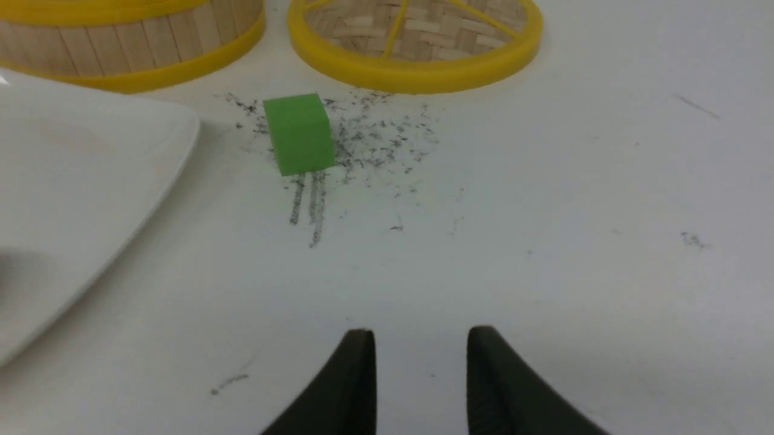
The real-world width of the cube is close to 0.04 meters.
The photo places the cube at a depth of 0.33 meters.
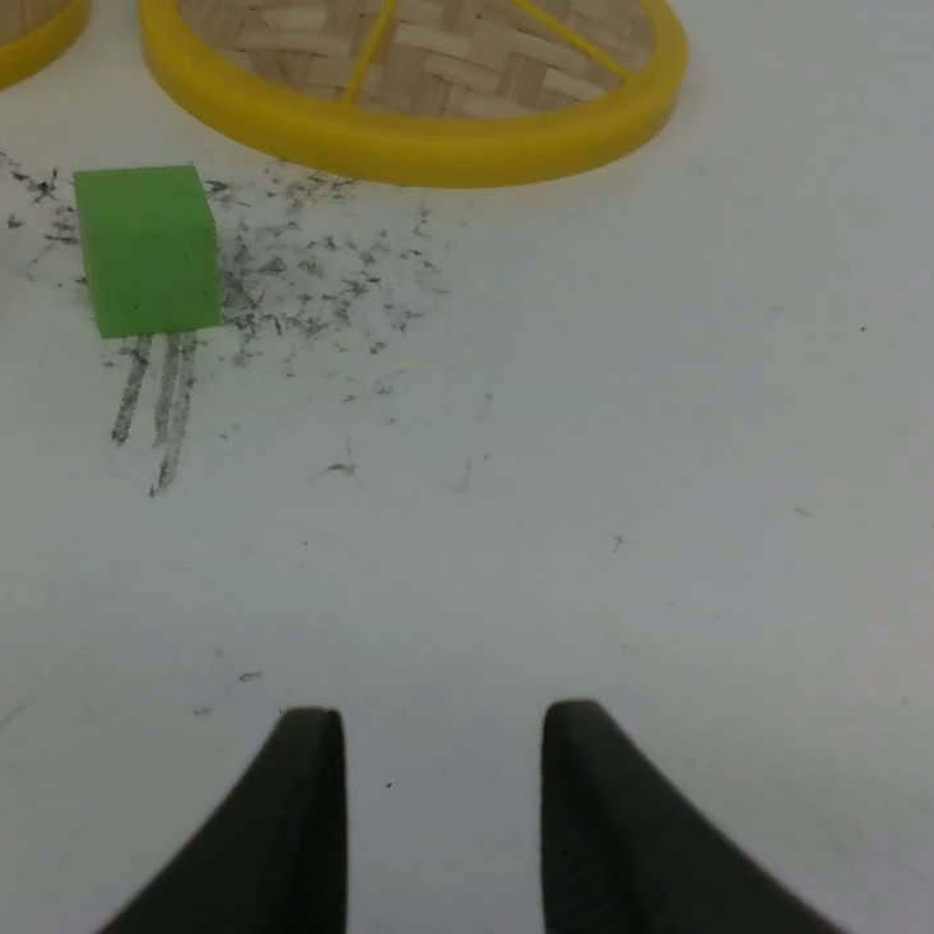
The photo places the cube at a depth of 0.33 meters.
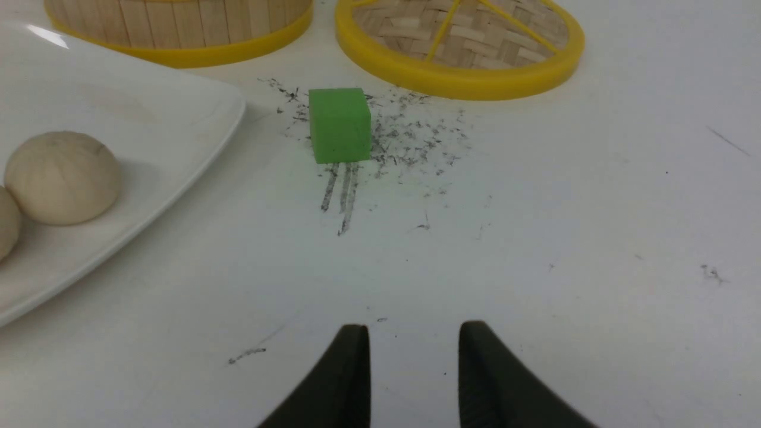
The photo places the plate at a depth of 0.36 meters.
